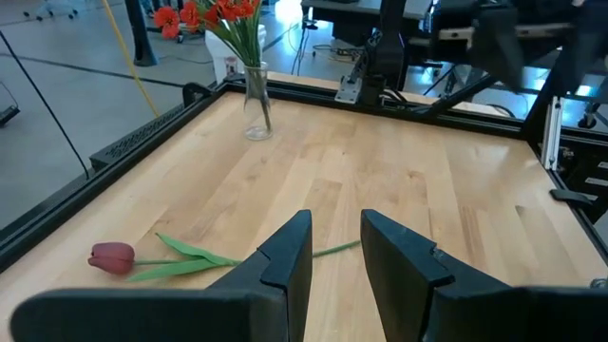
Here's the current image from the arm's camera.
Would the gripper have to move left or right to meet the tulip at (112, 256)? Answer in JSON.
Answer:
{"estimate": "left"}
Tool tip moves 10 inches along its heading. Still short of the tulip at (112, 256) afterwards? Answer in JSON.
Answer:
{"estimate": false}
